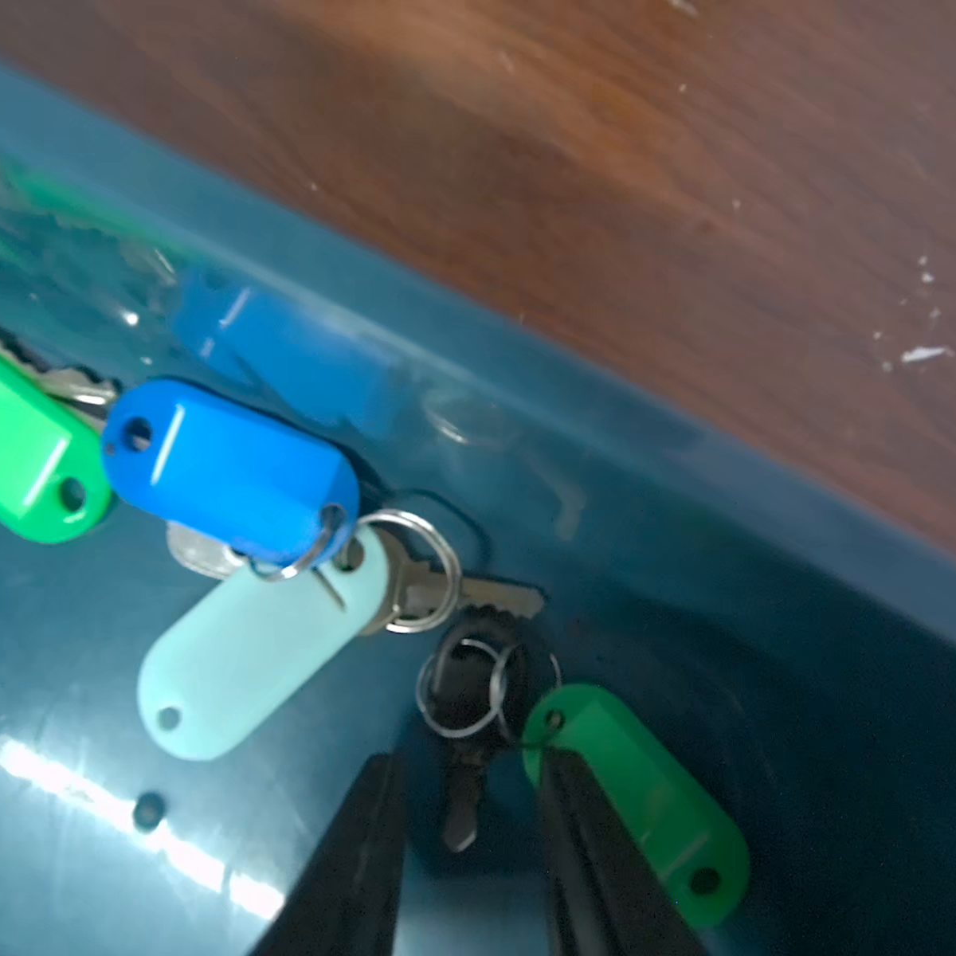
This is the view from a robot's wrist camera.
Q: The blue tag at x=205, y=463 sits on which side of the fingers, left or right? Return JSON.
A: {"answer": "left"}
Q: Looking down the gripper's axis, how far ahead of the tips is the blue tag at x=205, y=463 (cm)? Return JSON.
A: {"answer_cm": 2.0}
